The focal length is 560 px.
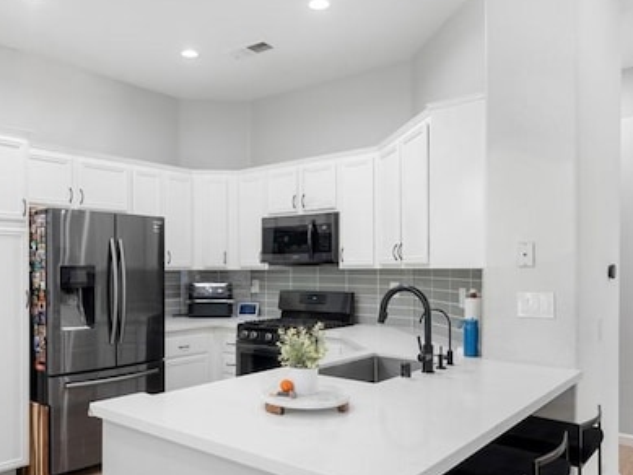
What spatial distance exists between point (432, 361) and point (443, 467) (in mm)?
1101

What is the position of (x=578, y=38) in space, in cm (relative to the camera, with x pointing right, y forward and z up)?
(117, 272, 89)

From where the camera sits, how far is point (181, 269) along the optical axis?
193 inches

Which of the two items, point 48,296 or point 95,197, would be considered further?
point 95,197

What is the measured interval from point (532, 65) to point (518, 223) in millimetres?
738

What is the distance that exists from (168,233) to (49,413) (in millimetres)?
1808

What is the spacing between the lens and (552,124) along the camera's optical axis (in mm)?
2725

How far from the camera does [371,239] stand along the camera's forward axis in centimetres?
413

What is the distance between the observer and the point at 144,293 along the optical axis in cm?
386

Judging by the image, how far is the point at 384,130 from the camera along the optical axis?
471 cm

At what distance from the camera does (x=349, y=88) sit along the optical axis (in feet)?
16.2

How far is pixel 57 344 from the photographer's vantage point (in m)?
3.37

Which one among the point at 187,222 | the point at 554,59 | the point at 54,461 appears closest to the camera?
the point at 554,59

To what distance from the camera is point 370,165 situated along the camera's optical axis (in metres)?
4.20

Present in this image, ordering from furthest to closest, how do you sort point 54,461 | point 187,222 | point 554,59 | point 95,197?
1. point 187,222
2. point 95,197
3. point 54,461
4. point 554,59

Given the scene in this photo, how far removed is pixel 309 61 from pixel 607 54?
6.89 ft

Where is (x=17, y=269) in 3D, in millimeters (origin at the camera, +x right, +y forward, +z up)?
(-1865, 3348, -196)

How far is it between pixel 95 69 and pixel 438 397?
12.7 feet

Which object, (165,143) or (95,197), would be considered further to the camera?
(165,143)

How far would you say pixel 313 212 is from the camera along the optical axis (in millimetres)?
4523

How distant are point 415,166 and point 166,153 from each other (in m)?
2.82

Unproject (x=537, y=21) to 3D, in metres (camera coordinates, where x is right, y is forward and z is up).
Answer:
(1.02, 2.80, 1.00)
